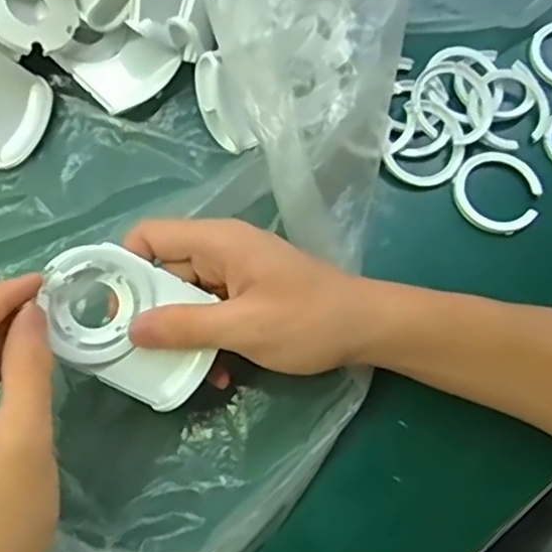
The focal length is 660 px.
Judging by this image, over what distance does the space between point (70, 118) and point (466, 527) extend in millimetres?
314

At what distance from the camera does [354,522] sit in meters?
0.330

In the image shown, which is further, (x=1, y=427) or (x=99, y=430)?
(x=99, y=430)

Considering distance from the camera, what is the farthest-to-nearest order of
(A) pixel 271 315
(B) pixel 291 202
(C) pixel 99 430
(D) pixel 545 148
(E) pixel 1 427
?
(D) pixel 545 148, (B) pixel 291 202, (C) pixel 99 430, (A) pixel 271 315, (E) pixel 1 427

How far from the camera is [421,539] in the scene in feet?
1.076

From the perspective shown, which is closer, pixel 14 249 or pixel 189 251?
pixel 189 251

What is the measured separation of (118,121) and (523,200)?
244 mm

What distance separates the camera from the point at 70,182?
37.9cm

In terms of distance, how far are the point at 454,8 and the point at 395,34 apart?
82 millimetres

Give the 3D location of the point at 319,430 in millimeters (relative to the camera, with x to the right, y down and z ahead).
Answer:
(22, 79, 341)

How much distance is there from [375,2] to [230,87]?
3.80 inches

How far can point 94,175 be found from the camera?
38.2cm

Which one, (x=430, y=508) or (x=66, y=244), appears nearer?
(x=430, y=508)

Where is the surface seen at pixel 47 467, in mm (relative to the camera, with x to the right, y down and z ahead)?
(-85, 71, 245)

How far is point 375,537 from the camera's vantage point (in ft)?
1.077

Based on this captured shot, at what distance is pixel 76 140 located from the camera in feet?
1.277

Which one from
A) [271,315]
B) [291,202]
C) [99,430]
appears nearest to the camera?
[271,315]

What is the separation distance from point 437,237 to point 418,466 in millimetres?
131

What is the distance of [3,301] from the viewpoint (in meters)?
0.262

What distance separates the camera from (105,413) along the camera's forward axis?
1.066 ft

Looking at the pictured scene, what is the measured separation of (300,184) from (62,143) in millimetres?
146

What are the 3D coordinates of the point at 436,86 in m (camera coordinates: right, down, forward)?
(0.100, -0.118, 0.413)

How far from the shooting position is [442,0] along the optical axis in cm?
43.8
